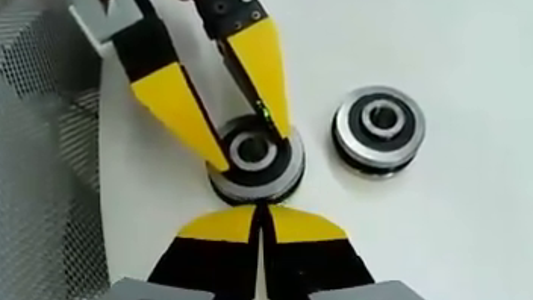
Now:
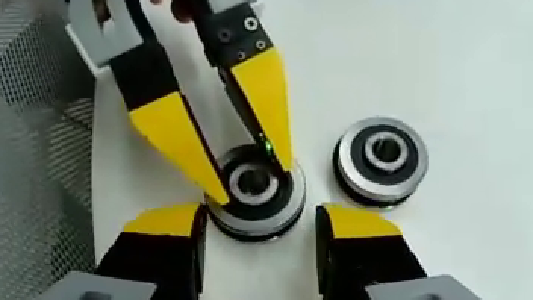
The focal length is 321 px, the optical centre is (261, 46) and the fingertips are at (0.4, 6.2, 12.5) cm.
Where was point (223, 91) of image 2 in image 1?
[222, 63]
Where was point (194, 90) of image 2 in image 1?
[195, 64]
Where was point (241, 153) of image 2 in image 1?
[241, 123]
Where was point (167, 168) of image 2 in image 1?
[168, 138]
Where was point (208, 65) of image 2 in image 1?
[207, 40]
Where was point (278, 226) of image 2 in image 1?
[277, 192]
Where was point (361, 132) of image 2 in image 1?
[358, 100]
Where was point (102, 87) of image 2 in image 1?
[107, 66]
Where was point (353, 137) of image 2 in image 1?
[350, 105]
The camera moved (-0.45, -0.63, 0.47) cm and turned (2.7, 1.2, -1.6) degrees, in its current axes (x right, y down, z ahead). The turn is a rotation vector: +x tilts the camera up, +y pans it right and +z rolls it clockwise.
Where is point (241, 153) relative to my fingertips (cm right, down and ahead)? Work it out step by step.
Same point in image 1: (241, 123)
Lens distortion: too large to triangulate
Estimated depth ≈ 13.2 cm
Right of the camera ≈ -0.9 cm
Down from the camera ≈ 4.6 cm
From the fingertips = (right, down, depth) - fingertips = (-0.9, 4.6, 13.2) - (0.4, 6.2, 12.5) = (-1.3, -1.6, 0.7) cm
If I closed now, would that point be between the fingertips? maybe
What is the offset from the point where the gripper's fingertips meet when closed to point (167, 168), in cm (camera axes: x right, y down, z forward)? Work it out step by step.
Same point in image 1: (168, 138)
Lens distortion: too large to triangulate
Estimated depth ≈ 14.7 cm
Right of the camera ≈ -4.7 cm
Down from the camera ≈ 6.1 cm
From the fingertips = (right, down, depth) - fingertips = (-4.7, 6.1, 14.7) - (0.4, 6.2, 12.5) = (-5.1, -0.1, 2.2) cm
If I closed now, would that point be between the fingertips? no
